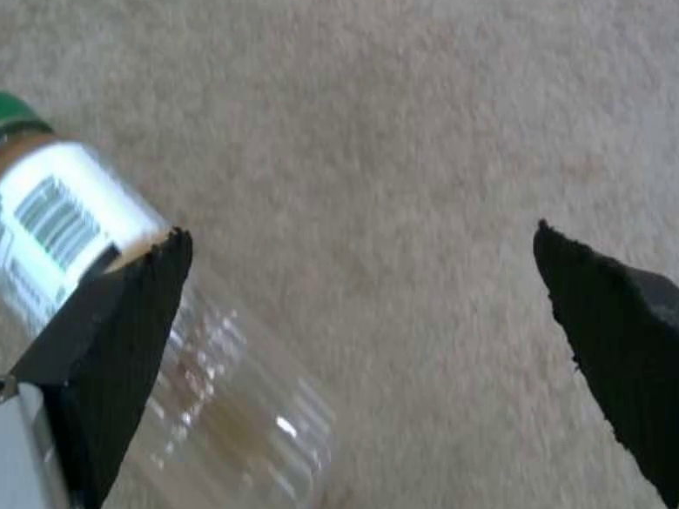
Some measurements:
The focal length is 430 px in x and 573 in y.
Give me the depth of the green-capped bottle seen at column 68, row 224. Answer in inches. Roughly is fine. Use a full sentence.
Along the camera's viewing axis, the green-capped bottle seen at column 68, row 224 is 5 inches out.

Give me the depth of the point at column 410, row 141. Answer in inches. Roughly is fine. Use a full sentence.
Along the camera's viewing axis, the point at column 410, row 141 is 9 inches out.

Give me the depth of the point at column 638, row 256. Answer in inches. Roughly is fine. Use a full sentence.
Along the camera's viewing axis, the point at column 638, row 256 is 9 inches out.

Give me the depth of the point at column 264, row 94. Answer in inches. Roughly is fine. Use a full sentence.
Along the camera's viewing axis, the point at column 264, row 94 is 9 inches out.

